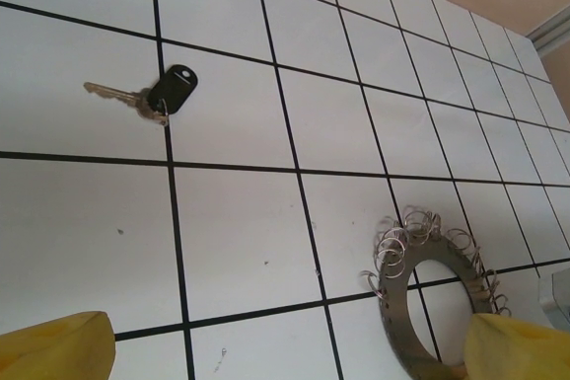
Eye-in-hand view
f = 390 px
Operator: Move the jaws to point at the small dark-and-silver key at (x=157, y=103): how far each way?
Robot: left 8.6 cm; up 0.9 cm
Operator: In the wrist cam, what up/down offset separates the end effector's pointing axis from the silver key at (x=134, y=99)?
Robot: up 1.2 cm
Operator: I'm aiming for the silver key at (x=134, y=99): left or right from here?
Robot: left
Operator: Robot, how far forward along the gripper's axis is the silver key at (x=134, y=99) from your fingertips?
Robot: approx. 18.4 cm
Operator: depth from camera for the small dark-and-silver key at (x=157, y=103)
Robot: approx. 25.9 cm
